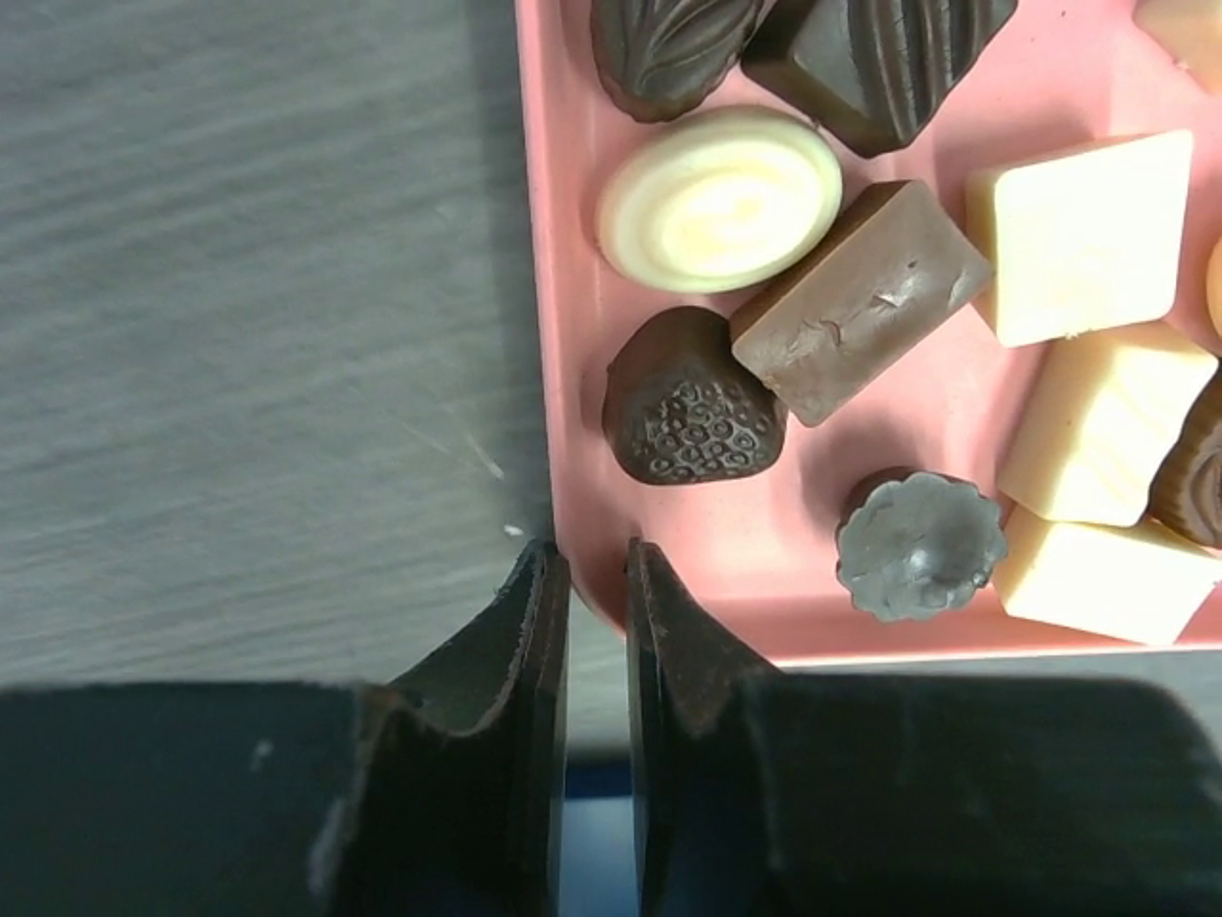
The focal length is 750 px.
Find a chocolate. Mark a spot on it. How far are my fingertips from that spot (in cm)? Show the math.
Where the fingertips would meet: at (595, 554), depth ≈ 14.9 cm
Chocolate: at (690, 419), depth ≈ 11.7 cm
Ahead = object depth - fingertip depth = 11.7 - 14.9 = -3.2 cm
Right of the fingertips ≈ 1.5 cm
Down from the fingertips ≈ -2.5 cm
Total distance = √(ahead² + right² + down²) = √((-3.2)² + 1.5² + (-2.5)²) = 4.3 cm
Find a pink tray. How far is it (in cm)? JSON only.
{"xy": [1072, 75], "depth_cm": 10.9}
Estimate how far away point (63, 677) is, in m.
0.168
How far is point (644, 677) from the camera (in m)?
0.085
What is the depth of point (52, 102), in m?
0.114
